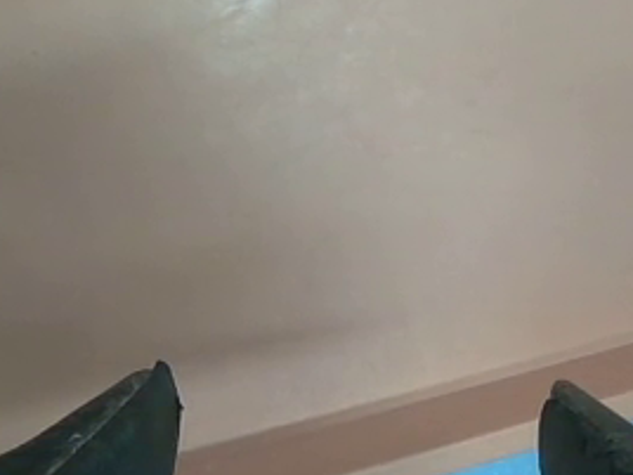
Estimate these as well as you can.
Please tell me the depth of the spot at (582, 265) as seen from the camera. Around 9.0 inches.
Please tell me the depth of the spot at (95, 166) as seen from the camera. Around 8.0 inches.
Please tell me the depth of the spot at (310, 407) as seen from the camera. Around 8.6 inches.
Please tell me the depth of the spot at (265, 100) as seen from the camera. Around 8.2 inches.
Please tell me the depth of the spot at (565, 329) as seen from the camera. Around 9.0 inches.
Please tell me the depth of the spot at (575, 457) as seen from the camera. Around 4.8 inches.
